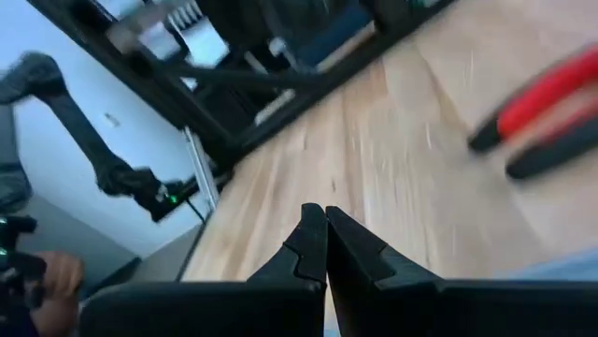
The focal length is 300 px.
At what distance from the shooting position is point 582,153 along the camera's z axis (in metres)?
0.142

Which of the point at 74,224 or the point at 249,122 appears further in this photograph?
the point at 74,224

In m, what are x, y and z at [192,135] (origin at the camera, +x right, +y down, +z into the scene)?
(-0.179, -0.056, 0.507)

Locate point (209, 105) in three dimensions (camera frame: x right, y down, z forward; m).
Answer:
(-0.150, -0.107, 0.511)

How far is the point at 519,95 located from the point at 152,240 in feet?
11.277

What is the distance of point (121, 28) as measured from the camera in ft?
0.580

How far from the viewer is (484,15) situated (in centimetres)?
29.4

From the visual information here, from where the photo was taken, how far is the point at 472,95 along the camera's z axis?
22.8 cm

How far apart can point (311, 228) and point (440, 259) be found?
0.347 ft

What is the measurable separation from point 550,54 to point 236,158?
0.446 m

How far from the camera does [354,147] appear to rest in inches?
11.79

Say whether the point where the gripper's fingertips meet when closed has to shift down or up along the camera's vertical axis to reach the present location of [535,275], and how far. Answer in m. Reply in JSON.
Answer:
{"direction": "down", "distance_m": 0.024}

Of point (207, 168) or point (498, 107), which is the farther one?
point (207, 168)

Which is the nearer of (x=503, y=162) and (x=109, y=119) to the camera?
(x=503, y=162)

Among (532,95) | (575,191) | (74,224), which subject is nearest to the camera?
(575,191)

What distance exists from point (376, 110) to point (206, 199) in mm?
299

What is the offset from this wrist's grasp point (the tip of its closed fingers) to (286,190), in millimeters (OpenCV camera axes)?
(-25, 5, 232)

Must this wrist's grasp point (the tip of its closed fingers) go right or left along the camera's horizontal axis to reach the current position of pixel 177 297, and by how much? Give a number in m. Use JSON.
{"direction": "left", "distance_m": 0.024}

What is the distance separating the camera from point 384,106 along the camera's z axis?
1.028 feet

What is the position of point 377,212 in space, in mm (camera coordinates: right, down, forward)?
(55, 30, 215)

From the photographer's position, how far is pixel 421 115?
256 mm

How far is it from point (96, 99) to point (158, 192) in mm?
2050

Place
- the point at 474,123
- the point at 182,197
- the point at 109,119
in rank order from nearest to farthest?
1. the point at 474,123
2. the point at 182,197
3. the point at 109,119

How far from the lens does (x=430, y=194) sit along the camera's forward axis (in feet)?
0.629

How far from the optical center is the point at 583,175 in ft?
0.448

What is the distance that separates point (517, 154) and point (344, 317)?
14.8 cm

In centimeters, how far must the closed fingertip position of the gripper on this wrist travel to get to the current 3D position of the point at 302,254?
4.1
